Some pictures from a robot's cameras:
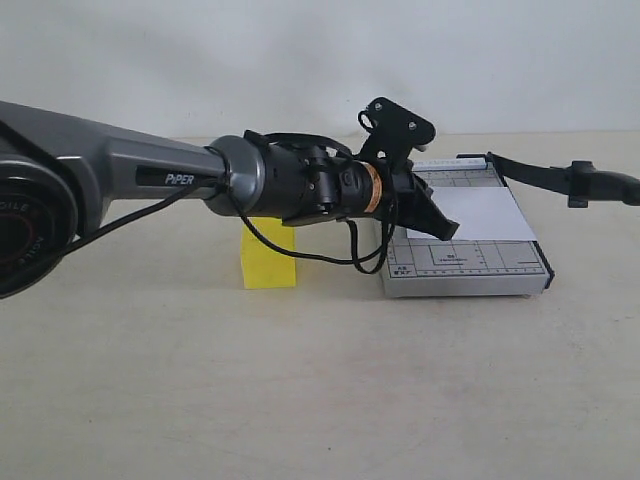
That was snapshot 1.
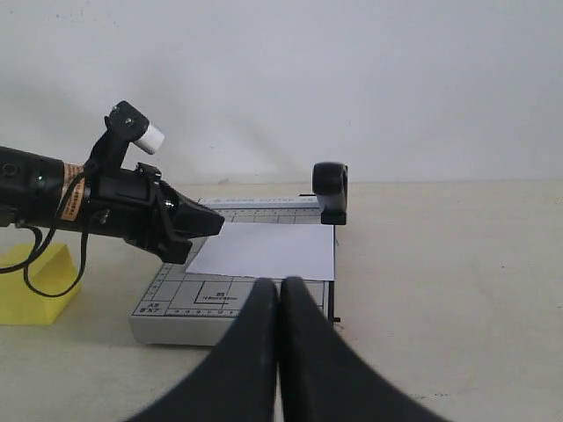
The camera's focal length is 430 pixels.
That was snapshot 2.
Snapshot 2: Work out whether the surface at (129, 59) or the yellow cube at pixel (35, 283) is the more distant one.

It would be the surface at (129, 59).

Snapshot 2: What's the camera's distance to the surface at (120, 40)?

Close to 64.5 centimeters.

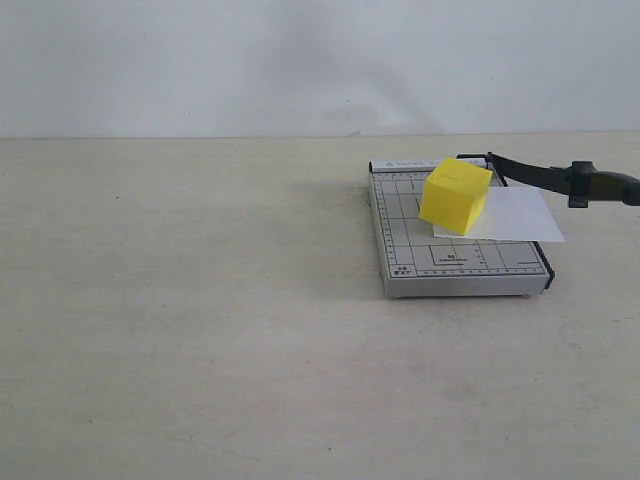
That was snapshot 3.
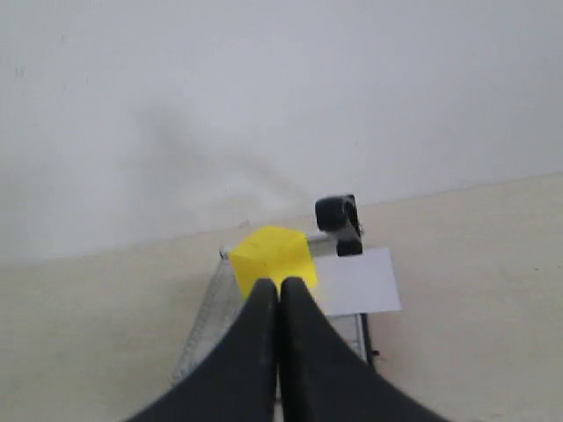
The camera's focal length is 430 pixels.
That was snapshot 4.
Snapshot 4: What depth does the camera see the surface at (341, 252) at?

I'd say 34.2 centimeters.

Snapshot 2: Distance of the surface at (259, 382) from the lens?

Maybe 7.0 centimeters.

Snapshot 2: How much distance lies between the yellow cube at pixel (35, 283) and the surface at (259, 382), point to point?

Roughly 42.4 centimeters.

